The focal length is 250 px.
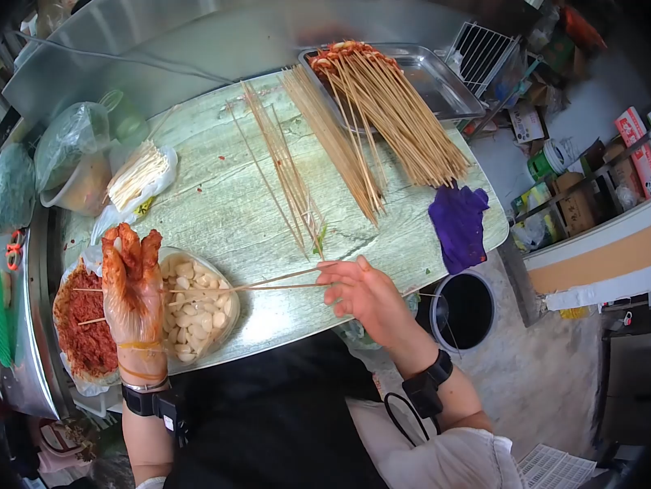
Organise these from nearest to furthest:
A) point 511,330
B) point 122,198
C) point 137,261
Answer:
point 137,261 → point 122,198 → point 511,330

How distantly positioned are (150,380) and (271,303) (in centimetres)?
20.6

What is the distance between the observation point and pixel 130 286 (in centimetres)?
22.3

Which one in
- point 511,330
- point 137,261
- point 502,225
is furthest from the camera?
point 511,330

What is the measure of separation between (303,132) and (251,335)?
0.361m

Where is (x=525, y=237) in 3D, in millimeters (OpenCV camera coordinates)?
(1263, -46, 1212)

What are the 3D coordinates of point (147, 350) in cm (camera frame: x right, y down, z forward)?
(-19.6, 11.7, 20.6)

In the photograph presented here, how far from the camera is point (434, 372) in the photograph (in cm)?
27.1

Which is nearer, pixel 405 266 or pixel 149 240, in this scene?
pixel 149 240

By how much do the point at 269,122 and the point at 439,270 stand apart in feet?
1.337

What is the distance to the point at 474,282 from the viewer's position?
81.5 centimetres

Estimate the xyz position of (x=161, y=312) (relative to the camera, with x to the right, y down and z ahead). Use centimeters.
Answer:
(-19.3, 8.0, 24.1)

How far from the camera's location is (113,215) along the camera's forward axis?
0.338 m

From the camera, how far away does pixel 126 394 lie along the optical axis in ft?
0.618

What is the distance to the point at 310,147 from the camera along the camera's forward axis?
427 mm

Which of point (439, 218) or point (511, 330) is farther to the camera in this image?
point (511, 330)

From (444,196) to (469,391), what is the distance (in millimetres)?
322

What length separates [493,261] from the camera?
0.978m

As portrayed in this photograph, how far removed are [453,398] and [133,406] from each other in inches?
16.23

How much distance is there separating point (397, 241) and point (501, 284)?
941mm

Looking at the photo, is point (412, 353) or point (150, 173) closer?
point (412, 353)

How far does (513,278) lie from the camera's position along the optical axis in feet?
3.218

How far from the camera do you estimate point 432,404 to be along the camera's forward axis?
237 millimetres
